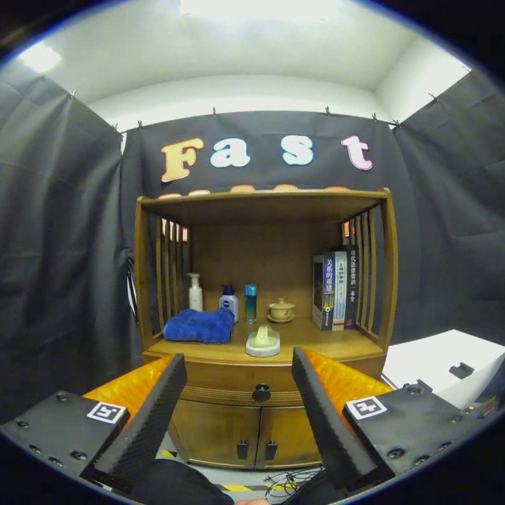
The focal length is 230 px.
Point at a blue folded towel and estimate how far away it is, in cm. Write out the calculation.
Location: (199, 326)
Opposite edges: (164, 328), (233, 324)
Size in the image = √((233 − 164)² + (328 − 324)²) = 69 px
Physical size ≈ 17.6 cm
Distance = focal length × physical size / size in the image = 230 × 17.6 / 69 = 58.7 cm
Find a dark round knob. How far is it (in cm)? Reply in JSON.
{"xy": [261, 393], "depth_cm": 39.9}
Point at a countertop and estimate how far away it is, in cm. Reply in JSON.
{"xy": [331, 344], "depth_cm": 50.8}
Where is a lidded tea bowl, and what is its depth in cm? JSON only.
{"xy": [281, 310], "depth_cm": 72.3}
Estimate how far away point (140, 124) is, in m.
1.499
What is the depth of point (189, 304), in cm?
76.3
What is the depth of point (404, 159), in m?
1.197
